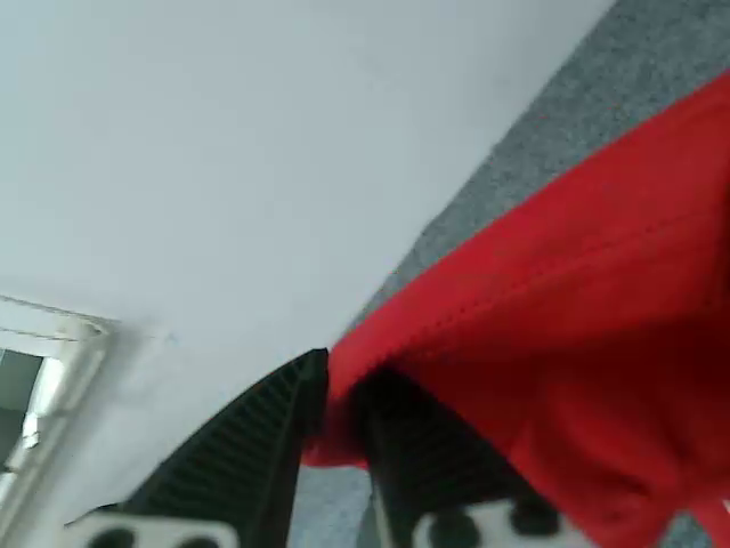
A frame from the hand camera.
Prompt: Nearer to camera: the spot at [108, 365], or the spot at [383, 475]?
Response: The spot at [383, 475]

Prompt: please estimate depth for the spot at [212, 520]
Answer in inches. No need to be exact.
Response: 3 inches

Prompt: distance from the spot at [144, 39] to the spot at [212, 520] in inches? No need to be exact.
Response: 16 inches

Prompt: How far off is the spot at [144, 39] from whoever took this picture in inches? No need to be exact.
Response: 15 inches

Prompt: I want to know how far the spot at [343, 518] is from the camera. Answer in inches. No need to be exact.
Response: 21 inches

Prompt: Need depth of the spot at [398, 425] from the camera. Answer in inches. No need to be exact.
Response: 4 inches

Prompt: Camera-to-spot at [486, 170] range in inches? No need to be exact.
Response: 21 inches

